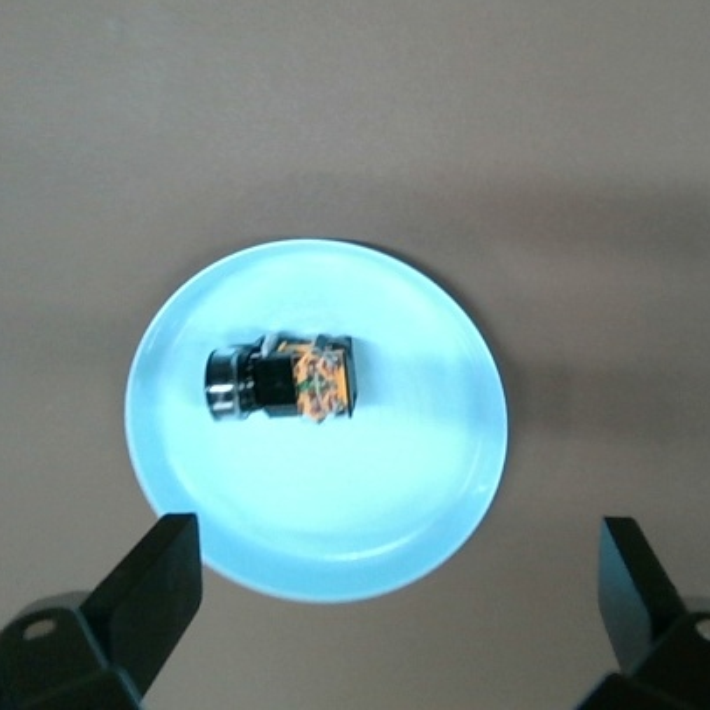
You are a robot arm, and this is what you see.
> The gripper tips — how far from the blue plate located at (338, 509)? Use a full sentence.
Distance from the claw tips to the blue plate located at (338, 509) is estimated at 7.9 inches.
